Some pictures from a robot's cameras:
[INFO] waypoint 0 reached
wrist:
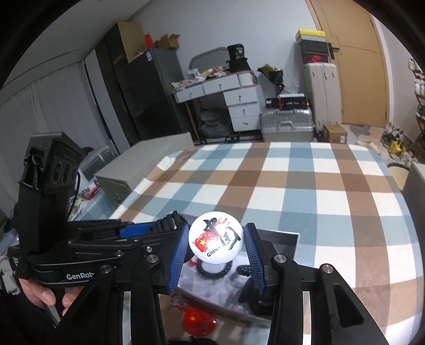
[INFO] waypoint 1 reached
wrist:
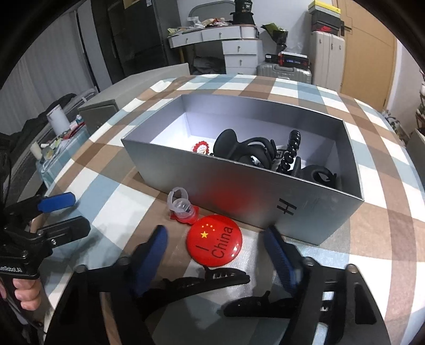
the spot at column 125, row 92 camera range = 35 cm
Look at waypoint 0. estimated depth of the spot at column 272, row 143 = 48 cm
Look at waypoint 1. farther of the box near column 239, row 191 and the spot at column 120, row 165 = The spot at column 120, row 165
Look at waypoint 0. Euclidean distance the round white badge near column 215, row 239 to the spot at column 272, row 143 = 44 cm
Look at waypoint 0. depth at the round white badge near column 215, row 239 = 12 cm
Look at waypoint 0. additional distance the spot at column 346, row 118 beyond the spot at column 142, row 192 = 99 cm
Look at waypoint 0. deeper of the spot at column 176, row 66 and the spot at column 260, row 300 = The spot at column 176, row 66
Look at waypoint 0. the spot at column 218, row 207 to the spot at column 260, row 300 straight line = 20 cm
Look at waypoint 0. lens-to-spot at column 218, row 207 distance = 32 cm
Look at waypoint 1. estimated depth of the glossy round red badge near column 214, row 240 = 12 cm
